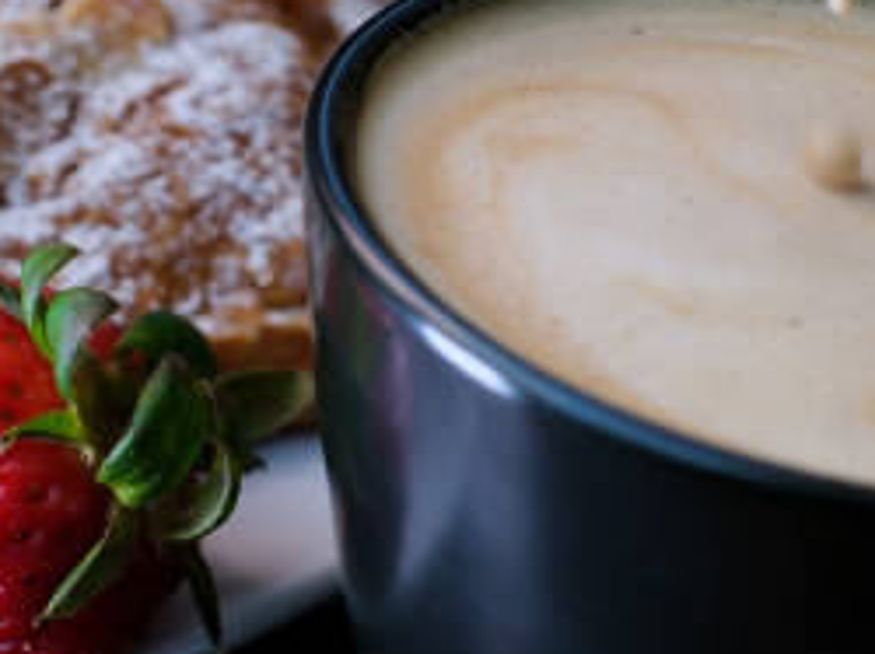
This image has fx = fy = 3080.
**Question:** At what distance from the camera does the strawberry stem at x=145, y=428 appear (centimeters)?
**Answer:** 28.9 centimeters

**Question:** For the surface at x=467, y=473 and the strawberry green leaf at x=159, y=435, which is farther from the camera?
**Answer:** the strawberry green leaf at x=159, y=435

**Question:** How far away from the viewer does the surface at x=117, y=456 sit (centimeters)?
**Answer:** 28.8 centimeters

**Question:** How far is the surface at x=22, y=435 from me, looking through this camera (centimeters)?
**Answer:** 29.4 centimeters

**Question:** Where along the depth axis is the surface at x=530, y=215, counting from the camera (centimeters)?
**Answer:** 26.2 centimeters

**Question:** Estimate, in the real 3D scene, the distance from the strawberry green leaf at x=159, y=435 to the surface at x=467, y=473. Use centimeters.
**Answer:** 5.3 centimeters

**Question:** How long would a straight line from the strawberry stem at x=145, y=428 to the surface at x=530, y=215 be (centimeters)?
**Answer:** 4.7 centimeters

